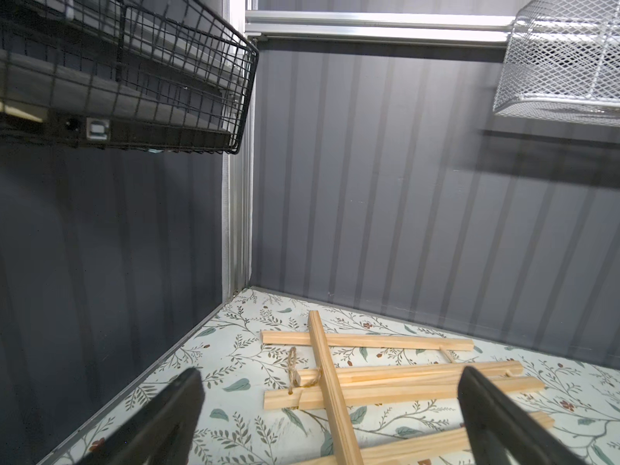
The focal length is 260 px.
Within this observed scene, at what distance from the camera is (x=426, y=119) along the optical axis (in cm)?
42.5

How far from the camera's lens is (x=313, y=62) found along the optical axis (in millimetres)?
459

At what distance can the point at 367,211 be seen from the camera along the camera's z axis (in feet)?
1.61

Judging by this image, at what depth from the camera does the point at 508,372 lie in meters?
0.36

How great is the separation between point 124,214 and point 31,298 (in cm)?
11.5

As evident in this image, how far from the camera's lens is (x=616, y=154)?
357 mm

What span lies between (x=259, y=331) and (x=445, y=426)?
0.928ft

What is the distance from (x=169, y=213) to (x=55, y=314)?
0.17 metres

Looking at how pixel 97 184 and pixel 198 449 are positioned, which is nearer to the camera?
pixel 198 449

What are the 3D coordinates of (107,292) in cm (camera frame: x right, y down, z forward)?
(-24.6, 6.8, 33.8)

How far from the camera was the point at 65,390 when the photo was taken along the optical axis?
0.31 m

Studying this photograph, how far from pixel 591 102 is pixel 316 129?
0.37m

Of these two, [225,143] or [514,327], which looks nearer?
[225,143]

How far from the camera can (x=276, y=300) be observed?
1.696ft

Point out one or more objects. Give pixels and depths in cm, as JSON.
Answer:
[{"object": "pale easel", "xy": [399, 391], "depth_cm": 31.4}]

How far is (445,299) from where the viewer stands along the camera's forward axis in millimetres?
485

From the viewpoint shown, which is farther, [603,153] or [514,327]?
[514,327]

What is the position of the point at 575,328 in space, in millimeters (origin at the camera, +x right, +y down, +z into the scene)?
(470, 159, 426)
